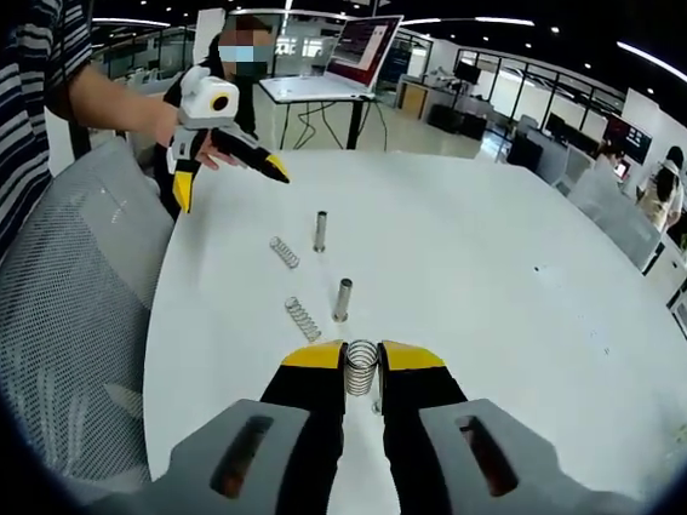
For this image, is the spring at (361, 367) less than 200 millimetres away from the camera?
Yes.
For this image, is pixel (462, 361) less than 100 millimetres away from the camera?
No.
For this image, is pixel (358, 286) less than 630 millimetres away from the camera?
Yes.
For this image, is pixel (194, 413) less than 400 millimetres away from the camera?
Yes.
